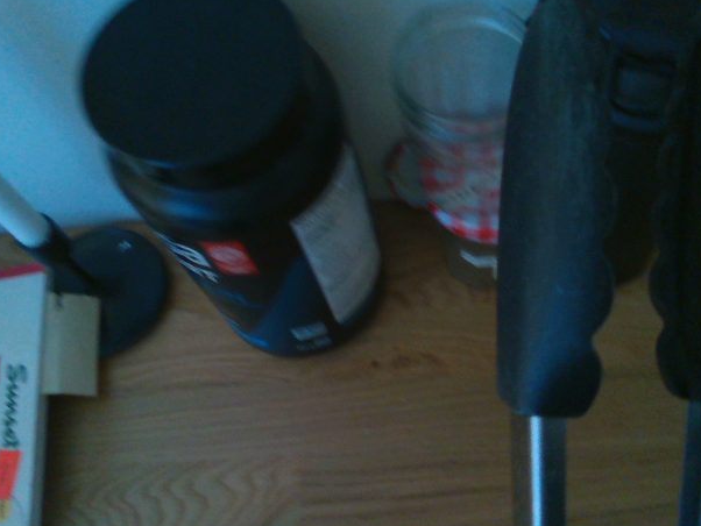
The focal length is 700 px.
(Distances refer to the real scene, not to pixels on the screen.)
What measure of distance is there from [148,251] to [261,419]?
0.167 metres

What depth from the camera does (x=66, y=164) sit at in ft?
1.714

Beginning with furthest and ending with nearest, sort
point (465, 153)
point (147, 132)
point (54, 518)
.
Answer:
point (54, 518) > point (465, 153) > point (147, 132)

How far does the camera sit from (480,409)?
1.592 ft

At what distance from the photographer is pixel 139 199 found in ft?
1.153

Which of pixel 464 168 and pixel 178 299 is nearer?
pixel 464 168

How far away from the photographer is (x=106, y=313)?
1.781ft

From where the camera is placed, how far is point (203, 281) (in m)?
0.414

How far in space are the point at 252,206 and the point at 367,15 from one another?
14.1 centimetres

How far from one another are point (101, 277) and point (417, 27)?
0.317m

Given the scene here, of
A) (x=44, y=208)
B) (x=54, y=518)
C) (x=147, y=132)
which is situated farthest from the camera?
(x=44, y=208)

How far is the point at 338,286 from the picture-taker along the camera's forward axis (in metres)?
0.442

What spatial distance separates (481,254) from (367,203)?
92mm

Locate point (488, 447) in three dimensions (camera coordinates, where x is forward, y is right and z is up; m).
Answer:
(0.474, 0.091, -0.122)

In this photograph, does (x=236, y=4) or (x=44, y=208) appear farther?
(x=44, y=208)

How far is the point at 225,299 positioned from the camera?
0.430m

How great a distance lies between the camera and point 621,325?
0.499 meters

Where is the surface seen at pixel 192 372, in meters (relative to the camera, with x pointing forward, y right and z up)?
(0.520, -0.116, -0.081)

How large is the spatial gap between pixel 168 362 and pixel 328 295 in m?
0.157

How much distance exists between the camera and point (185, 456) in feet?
1.616

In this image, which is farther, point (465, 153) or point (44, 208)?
point (44, 208)

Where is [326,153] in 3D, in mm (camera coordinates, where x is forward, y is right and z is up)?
(354, -12, 56)
